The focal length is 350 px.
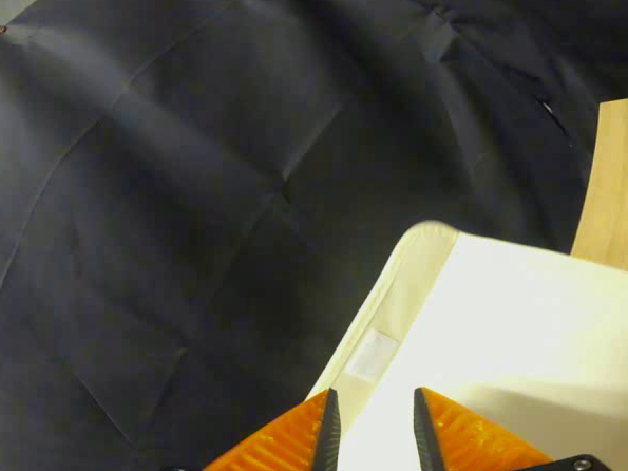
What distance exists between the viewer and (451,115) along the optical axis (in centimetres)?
72.1

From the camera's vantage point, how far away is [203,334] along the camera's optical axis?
55.4cm

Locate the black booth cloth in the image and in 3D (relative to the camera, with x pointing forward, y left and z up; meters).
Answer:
[190,205], at (0.561, 0.211, 0.059)

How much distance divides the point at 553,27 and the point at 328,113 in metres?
0.57

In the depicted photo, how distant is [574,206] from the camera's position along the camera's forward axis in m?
0.77

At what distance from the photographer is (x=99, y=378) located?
0.49m

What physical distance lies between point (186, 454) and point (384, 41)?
1080 millimetres

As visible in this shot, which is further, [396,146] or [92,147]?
[396,146]

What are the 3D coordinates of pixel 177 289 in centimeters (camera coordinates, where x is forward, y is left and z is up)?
(54.7, 23.2, -10.0)

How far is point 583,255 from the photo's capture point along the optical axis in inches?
14.70

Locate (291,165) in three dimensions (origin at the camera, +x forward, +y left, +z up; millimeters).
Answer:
(613, 43, 145)

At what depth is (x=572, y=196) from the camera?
76.3cm

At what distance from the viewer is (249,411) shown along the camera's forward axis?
22.33 inches

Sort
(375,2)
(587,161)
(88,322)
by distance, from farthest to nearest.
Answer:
1. (587,161)
2. (375,2)
3. (88,322)

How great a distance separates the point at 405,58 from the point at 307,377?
798mm

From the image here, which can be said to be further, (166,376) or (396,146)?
(396,146)

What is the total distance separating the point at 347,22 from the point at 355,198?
469 millimetres

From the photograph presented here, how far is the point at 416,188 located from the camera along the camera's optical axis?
694mm
